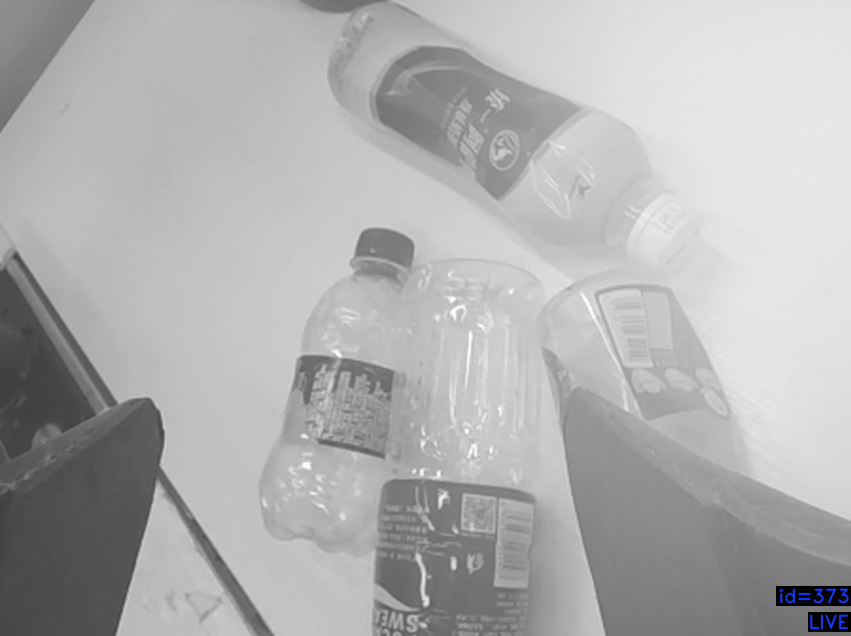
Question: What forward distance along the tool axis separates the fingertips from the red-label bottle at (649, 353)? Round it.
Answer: approximately 3 inches

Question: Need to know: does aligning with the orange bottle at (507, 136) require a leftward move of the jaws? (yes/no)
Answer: no

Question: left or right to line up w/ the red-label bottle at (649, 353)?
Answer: right

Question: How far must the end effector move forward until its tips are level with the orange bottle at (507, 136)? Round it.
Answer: approximately 7 inches

